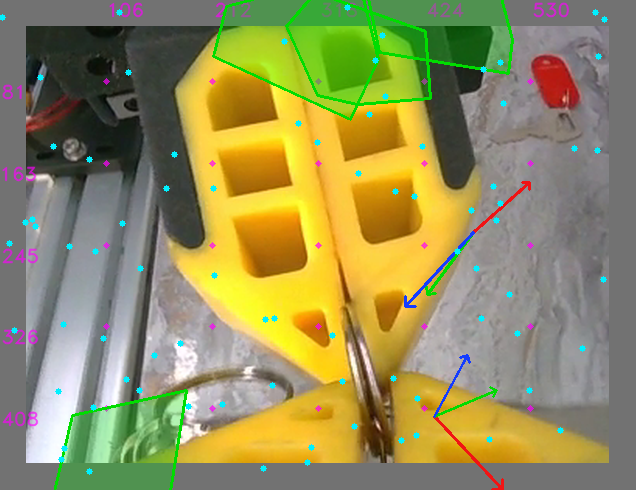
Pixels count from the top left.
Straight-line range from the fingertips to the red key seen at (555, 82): 32.3 centimetres.
